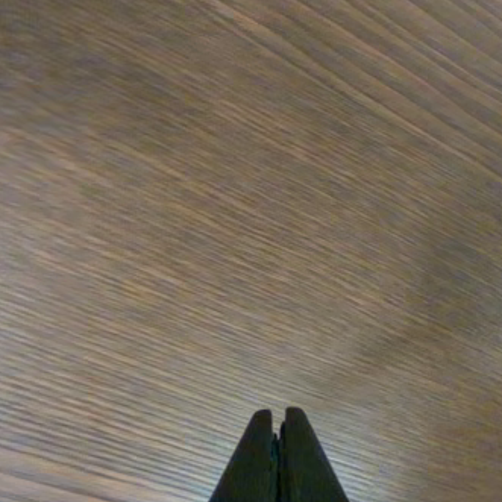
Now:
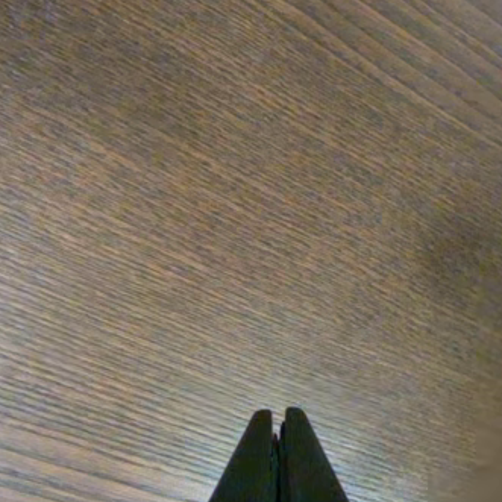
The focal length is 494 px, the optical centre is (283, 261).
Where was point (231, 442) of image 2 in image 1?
[210, 454]
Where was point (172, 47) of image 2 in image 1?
[143, 67]
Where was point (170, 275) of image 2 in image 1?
[145, 290]
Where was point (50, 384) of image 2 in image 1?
[24, 400]
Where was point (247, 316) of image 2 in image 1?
[222, 329]
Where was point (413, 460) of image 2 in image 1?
[391, 470]
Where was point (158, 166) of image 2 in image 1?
[131, 182]
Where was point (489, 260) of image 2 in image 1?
[461, 269]
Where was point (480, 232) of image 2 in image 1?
[451, 243]
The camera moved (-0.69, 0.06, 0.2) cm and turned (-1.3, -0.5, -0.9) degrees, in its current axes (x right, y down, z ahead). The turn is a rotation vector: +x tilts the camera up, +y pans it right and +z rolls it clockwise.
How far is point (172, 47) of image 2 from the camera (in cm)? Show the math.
In image 1: (143, 67)
Lens distortion: small
Corrected for the turn = (143, 67) rotated by (1.3, 0.5, 0.9) degrees = (150, 52)
Disparity in x = 150 - 172 = -22 px
Pixels from centre = 150 - 283 = -133 px
Depth = (focal length · move right - pixels from centre · move ahead) / disparity = (494 · (-0.69) - (-133) · 0.2) / (-22) = (-340.86 - (-26.6)) / (-22) = -314.26 / (-22) = 14.3 cm
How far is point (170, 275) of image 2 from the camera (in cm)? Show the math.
In image 1: (145, 290)
Lens distortion: small
Corrected for the turn = (145, 290) rotated by (1.3, 0.5, 0.9) degrees = (149, 277)
Disparity in x = 149 - 170 = -21 px
Pixels from centre = 149 - 283 = -134 px
Depth = (focal length · move right - pixels from centre · move ahead) / disparity = (494 · (-0.69) - (-134) · 0.2) / (-21) = (-340.86 - (-26.8)) / (-21) = -314.06 / (-21) = 15.0 cm
